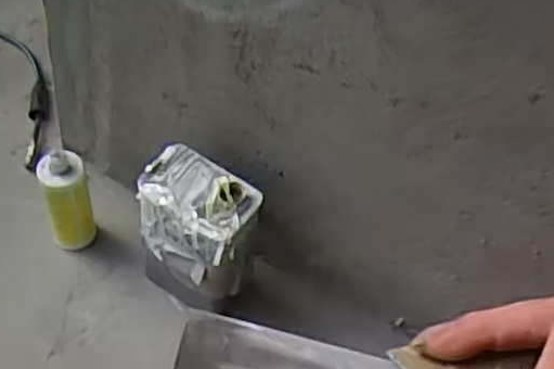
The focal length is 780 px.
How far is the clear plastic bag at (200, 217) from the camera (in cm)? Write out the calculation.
Edges: (191, 147), (191, 305)
Real span: about 27.1 cm
Apparent span = 305 - 147 = 158 px
Distance = focal length * real span / apparent span = 780 * 27.1 / 158 = 133.8 cm
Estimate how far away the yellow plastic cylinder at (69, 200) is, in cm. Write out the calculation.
Edges: (53, 150), (83, 249)
Real span: about 18.6 cm
Apparent span = sqrt((83 - 53)^2 + (249 - 150)^2) = 103 px
Distance = focal length * real span / apparent span = 780 * 18.6 / 103 = 140.9 cm
